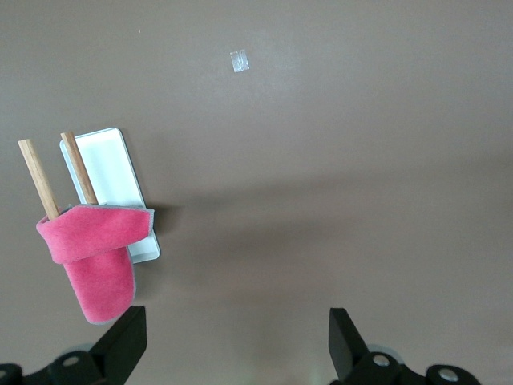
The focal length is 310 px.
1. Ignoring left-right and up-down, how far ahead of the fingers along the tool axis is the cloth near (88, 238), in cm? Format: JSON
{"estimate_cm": 25.5}
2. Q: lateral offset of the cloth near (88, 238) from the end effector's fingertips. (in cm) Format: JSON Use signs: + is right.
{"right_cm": -22.2}
